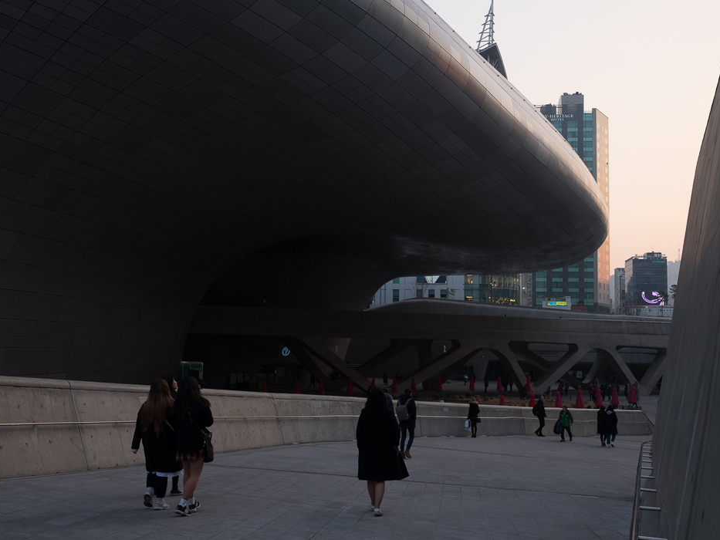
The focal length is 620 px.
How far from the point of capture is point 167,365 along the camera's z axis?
2961 cm

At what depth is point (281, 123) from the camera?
1751cm

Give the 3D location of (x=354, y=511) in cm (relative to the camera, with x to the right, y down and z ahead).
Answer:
(-6, 250, 641)

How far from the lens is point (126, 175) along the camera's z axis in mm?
18782

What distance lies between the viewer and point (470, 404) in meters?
18.9

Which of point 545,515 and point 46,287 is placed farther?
point 46,287

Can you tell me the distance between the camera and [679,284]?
14.5 m

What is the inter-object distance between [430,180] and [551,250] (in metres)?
15.7

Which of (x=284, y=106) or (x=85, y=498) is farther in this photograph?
(x=284, y=106)

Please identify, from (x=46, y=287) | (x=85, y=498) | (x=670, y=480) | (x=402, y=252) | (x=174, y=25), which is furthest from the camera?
(x=402, y=252)

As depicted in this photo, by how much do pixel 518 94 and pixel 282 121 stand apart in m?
10.2

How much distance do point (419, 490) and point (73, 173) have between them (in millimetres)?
14102

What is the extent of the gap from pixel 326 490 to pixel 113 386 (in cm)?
360

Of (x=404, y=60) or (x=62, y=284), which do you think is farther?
(x=62, y=284)

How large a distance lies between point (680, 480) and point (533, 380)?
5524 centimetres

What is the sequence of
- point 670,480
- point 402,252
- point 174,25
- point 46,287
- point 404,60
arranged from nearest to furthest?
point 670,480 → point 174,25 → point 404,60 → point 46,287 → point 402,252

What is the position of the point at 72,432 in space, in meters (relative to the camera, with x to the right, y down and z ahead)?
(-3.78, 2.13, 8.07)

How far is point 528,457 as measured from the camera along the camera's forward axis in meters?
13.6

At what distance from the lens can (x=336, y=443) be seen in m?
13.8

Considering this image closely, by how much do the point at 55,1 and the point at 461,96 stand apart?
10489mm

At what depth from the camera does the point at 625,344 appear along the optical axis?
146 ft

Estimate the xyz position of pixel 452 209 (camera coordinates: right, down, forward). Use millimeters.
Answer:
(3762, -2462, 25187)

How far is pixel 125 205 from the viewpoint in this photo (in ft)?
66.4
